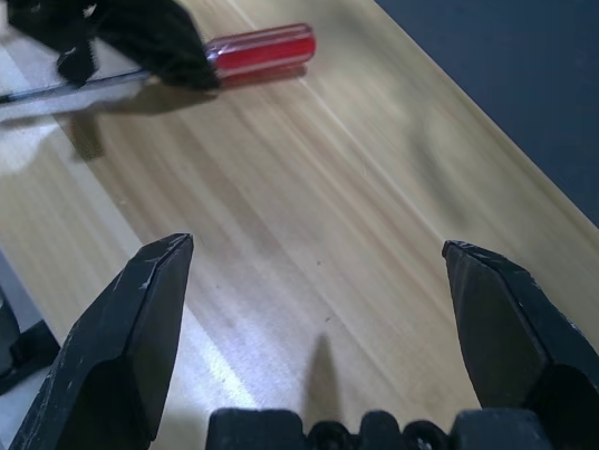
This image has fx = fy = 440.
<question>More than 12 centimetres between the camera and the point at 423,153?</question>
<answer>yes</answer>
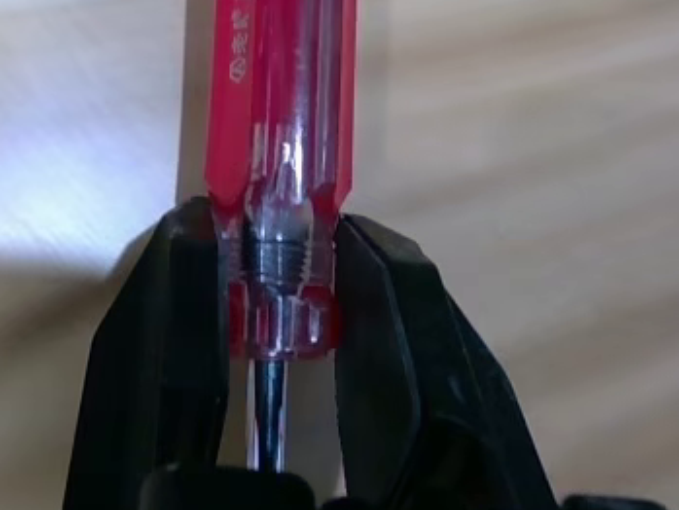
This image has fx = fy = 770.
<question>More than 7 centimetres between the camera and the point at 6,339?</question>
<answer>yes</answer>
